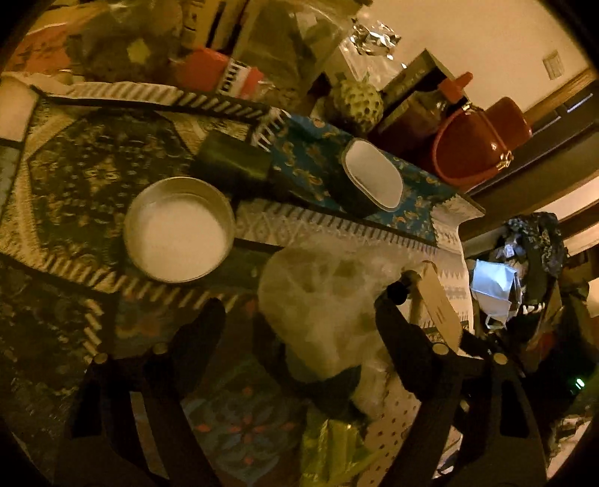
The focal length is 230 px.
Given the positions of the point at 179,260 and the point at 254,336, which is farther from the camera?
the point at 254,336

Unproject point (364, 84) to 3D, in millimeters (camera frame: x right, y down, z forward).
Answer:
(78, -187, 220)

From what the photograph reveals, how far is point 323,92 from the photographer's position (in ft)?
0.91

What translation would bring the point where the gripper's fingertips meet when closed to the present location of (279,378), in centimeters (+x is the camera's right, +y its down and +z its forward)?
(-1.4, 6.1, 1.0)

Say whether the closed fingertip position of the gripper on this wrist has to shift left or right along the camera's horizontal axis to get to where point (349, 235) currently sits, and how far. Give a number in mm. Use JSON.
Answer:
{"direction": "right", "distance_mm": 47}

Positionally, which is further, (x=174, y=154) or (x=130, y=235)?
(x=174, y=154)

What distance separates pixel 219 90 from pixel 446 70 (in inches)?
10.94

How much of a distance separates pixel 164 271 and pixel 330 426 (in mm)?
155

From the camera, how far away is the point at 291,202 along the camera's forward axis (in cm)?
19.4

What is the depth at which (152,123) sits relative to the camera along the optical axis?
15.5cm

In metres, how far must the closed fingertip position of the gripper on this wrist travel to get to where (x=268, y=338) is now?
0.04

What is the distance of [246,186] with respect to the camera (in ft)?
0.52

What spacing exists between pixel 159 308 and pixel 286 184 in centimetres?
12.7

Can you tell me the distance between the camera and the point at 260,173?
0.505ft

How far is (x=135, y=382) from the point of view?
5.3 cm

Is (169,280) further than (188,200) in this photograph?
No

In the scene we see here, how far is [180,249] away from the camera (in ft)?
0.41

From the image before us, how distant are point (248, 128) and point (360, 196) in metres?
0.12

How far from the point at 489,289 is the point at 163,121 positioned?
141.9 cm

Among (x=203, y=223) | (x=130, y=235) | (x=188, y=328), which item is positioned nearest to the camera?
(x=188, y=328)

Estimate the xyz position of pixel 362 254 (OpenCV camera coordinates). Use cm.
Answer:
(5.9, 1.2, 21.0)

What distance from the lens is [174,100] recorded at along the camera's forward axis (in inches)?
5.24

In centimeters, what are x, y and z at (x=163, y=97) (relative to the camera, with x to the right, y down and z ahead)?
(-10.3, -10.9, 12.7)

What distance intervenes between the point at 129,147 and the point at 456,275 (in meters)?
0.42

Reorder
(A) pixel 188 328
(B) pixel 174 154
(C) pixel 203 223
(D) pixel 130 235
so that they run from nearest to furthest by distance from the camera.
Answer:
(A) pixel 188 328
(D) pixel 130 235
(C) pixel 203 223
(B) pixel 174 154

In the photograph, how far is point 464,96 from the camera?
19.1 centimetres

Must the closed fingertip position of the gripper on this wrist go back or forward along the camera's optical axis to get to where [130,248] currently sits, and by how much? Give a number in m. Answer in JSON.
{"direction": "back", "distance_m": 0.022}
